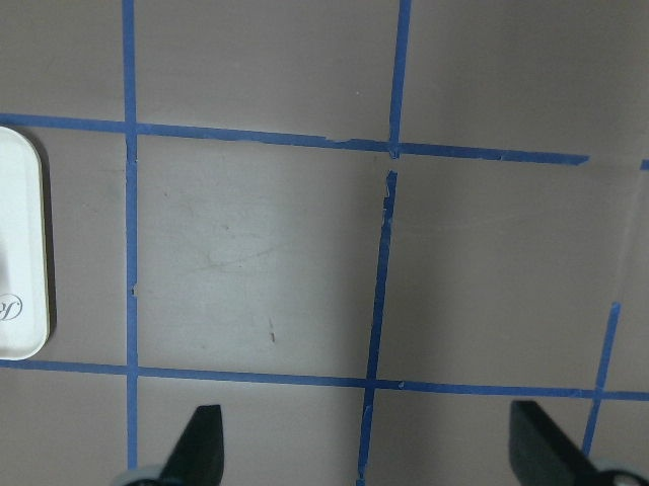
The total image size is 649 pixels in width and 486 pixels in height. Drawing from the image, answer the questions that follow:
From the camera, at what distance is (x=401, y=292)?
0.464m

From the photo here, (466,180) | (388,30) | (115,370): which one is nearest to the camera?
(388,30)

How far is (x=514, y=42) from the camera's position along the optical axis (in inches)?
16.48

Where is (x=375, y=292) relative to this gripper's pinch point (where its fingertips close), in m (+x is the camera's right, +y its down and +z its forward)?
(0.034, -0.009, 0.303)

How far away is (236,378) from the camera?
1.568 ft

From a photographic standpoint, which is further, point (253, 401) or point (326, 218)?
point (253, 401)

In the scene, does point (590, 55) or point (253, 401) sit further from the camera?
point (253, 401)

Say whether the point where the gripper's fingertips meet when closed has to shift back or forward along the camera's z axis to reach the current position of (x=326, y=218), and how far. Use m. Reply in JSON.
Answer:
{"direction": "forward", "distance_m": 0.286}

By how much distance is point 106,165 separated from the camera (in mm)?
430

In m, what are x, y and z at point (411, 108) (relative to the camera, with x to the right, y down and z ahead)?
(0.075, -0.122, 0.428)

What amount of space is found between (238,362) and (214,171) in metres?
0.193

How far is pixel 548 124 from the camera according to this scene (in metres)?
0.434

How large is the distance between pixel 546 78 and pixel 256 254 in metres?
0.314

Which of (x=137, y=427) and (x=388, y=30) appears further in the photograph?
(x=137, y=427)

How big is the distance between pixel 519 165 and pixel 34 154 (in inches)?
17.51

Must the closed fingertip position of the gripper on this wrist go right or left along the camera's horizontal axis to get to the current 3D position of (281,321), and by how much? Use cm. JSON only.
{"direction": "left", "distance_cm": 5.9}

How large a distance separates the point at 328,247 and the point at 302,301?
0.060 m

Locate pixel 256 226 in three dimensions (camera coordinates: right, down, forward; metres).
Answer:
(-0.069, -0.015, 0.446)

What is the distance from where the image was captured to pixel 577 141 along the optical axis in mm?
438

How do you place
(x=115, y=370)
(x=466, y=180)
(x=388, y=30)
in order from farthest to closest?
1. (x=115, y=370)
2. (x=466, y=180)
3. (x=388, y=30)

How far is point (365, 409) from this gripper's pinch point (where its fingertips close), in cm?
35.0

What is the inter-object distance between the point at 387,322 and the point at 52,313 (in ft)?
1.082

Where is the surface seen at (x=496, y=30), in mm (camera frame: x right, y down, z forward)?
(149, -188, 416)

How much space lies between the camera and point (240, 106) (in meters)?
0.423

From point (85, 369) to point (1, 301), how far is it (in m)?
0.102

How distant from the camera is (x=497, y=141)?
43.6 centimetres

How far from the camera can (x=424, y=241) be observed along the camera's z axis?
1.490 feet
